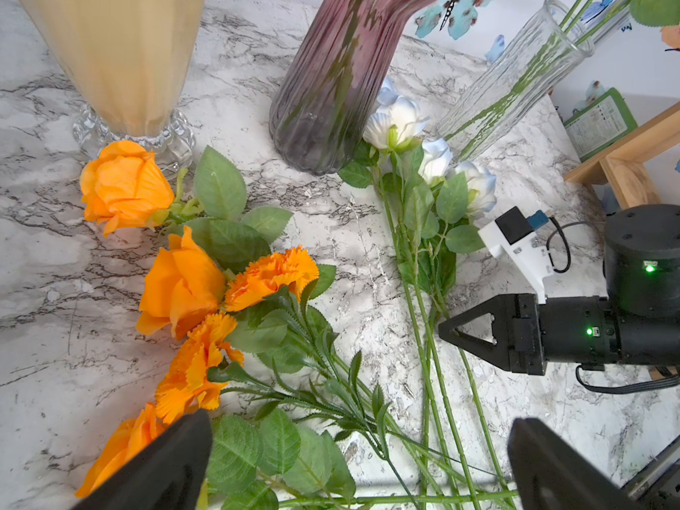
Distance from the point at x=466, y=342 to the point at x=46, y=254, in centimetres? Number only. 35.9
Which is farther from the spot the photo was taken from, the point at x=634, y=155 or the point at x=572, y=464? point at x=634, y=155
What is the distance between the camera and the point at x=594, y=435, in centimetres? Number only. 41.0
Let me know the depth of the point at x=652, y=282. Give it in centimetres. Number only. 20.6
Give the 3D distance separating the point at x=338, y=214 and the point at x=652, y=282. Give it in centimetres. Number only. 27.6
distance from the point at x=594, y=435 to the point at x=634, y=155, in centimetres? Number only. 47.3
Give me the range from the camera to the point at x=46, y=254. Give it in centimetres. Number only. 25.6
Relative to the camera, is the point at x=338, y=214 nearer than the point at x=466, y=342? No
